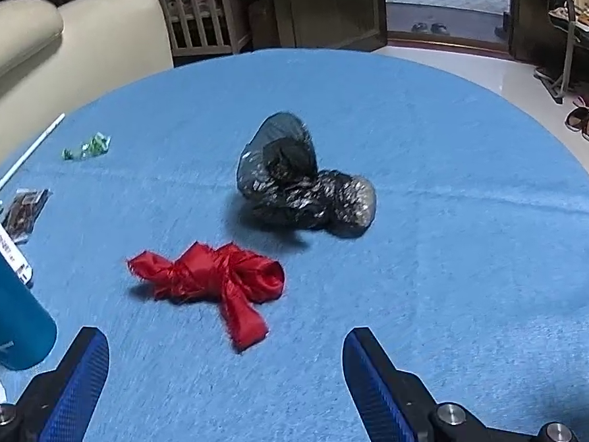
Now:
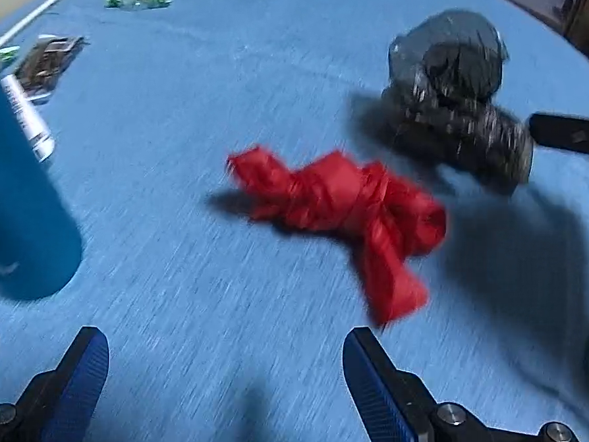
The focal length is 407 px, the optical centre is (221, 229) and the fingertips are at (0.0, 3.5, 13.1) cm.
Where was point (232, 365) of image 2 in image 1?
[144, 389]
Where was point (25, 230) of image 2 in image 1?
[15, 320]
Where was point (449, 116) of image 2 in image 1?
[288, 194]
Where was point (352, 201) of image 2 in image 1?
[207, 274]
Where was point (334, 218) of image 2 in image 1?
[200, 287]
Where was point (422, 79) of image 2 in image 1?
[262, 174]
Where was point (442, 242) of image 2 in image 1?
[286, 286]
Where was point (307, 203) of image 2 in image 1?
[180, 282]
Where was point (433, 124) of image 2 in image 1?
[277, 203]
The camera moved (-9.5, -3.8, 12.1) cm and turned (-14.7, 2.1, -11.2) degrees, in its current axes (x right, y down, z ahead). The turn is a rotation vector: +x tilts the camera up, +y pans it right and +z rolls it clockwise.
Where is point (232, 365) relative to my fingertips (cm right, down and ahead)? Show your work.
In image 1: (144, 389)
Lens distortion: too large to triangulate
Depth by eye: about 20.2 cm
Right of the camera: about 0.6 cm
Down from the camera: about 7.0 cm
Offset = (right, down, depth) - fingertips = (0.6, 7.0, 20.2) - (0.0, 3.5, 13.1) = (0.6, 3.5, 7.1) cm
Would the fingertips close on that exact spot? no
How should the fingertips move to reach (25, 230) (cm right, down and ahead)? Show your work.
In image 1: (15, 320)
Lens distortion: too large to triangulate
Depth by eye: about 17.6 cm
Right of the camera: about -9.3 cm
Down from the camera: about 0.0 cm
Offset = (right, down, depth) - fingertips = (-9.3, 0.0, 17.6) - (0.0, 3.5, 13.1) = (-9.3, -3.5, 4.5) cm
Would the fingertips close on that exact spot? no
